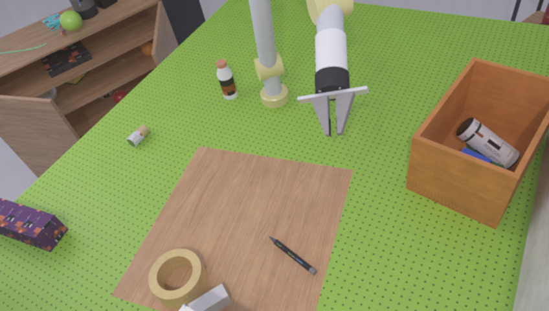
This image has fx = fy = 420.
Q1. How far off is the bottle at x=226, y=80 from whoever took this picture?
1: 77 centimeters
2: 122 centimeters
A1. 2

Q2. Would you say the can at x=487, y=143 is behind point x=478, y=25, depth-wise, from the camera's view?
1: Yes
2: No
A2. 2

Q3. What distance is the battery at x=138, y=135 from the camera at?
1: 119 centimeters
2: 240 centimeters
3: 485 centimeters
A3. 1

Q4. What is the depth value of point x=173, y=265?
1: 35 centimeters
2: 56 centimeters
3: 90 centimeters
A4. 3

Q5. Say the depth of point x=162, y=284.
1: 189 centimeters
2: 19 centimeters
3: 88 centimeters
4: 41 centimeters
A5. 3

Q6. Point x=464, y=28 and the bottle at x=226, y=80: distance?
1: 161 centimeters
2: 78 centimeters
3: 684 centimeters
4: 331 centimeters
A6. 2

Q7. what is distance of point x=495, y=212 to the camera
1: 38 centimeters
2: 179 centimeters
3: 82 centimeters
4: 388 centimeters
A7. 3

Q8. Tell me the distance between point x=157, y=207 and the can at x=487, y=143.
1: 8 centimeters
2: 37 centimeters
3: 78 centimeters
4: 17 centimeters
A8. 3

